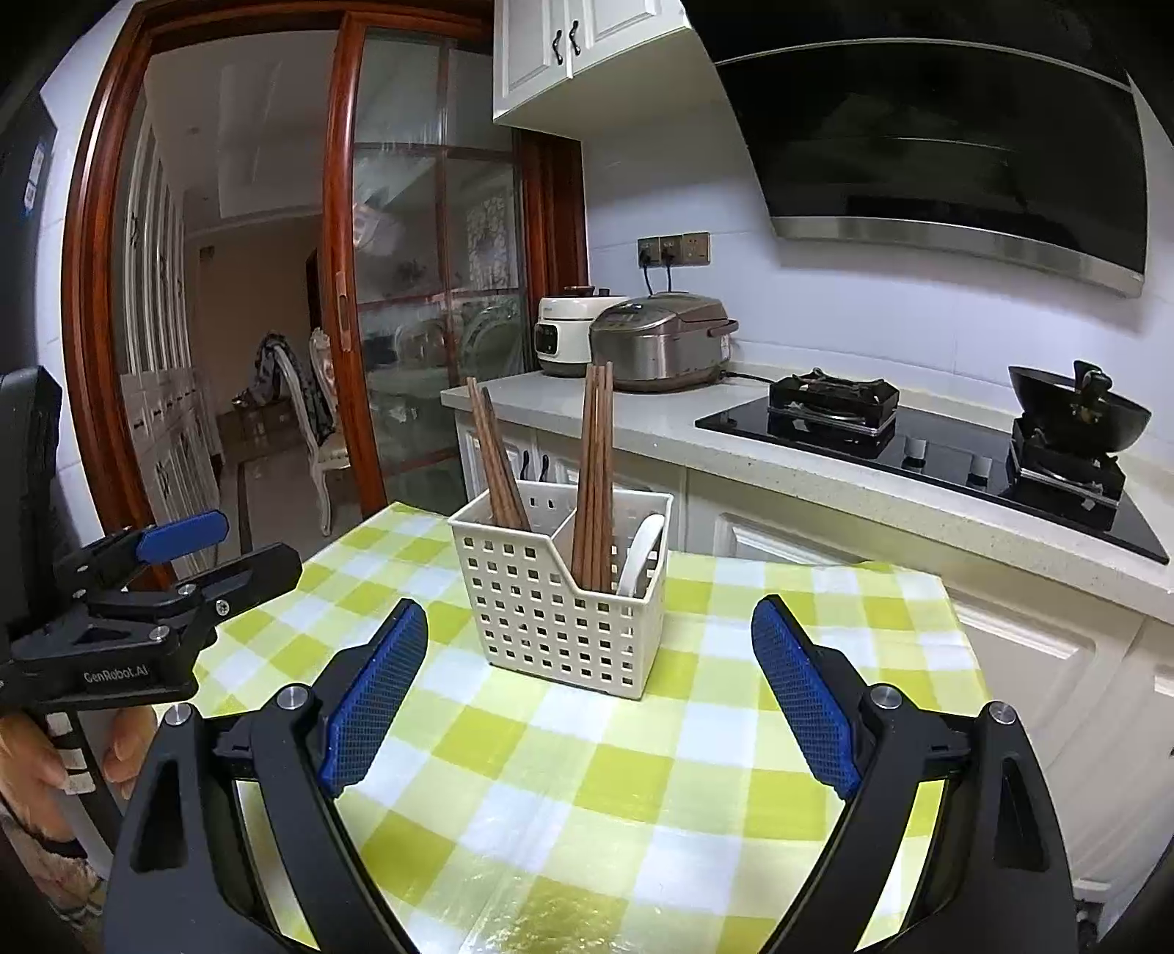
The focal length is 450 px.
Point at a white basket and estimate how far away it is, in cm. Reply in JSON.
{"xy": [544, 627], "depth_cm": 32.9}
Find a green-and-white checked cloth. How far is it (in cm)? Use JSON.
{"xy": [519, 813], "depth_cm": 24.0}
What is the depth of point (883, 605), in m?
0.401
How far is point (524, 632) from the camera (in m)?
0.338
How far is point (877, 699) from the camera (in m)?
0.072
